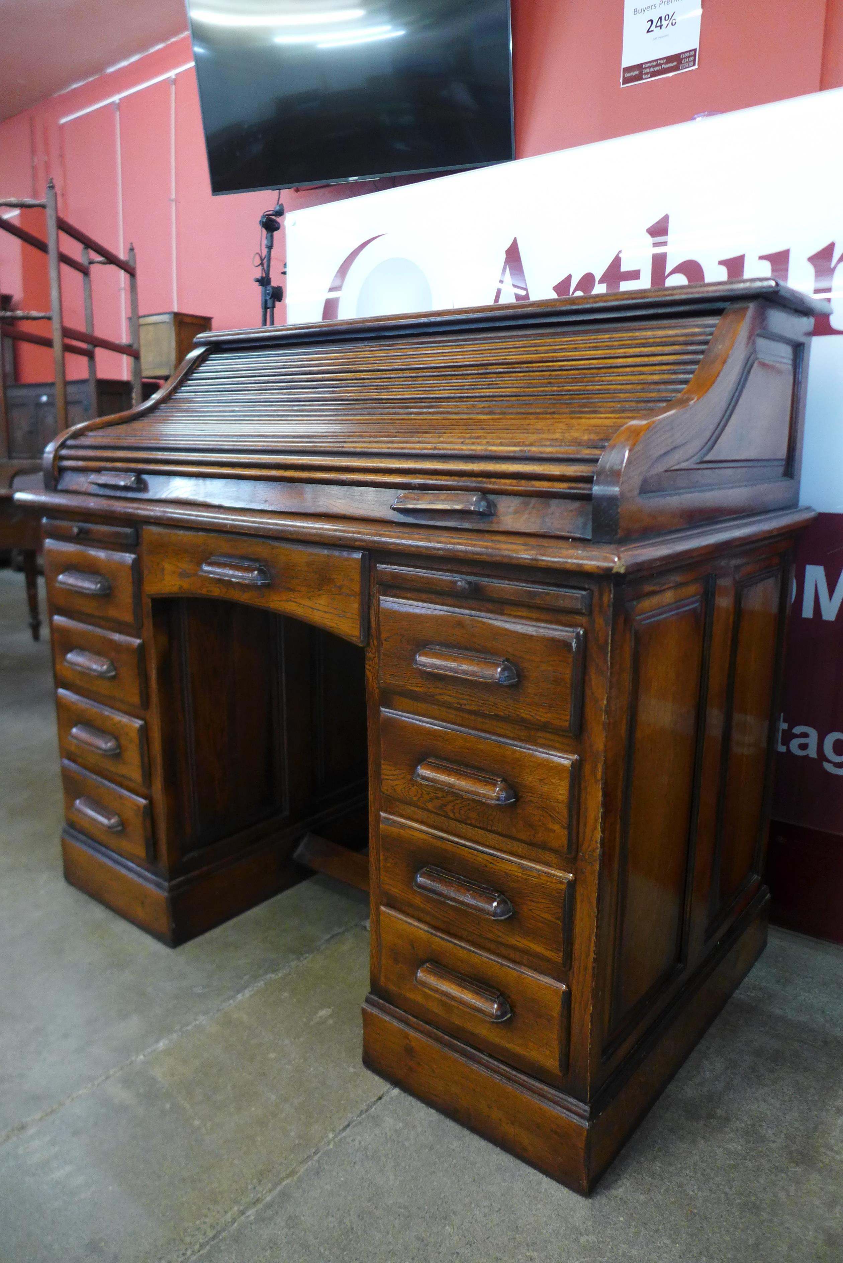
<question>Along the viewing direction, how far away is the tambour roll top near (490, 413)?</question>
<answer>The depth is 187.5 centimetres.</answer>
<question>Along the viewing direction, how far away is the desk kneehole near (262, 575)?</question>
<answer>The depth is 199.9 centimetres.</answer>
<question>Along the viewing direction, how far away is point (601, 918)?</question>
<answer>The depth is 167.8 centimetres.</answer>
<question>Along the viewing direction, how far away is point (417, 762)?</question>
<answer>The depth is 183.9 centimetres.</answer>
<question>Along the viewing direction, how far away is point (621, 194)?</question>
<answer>The depth is 270.5 centimetres.</answer>
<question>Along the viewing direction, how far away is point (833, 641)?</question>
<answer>The depth is 239.2 centimetres.</answer>
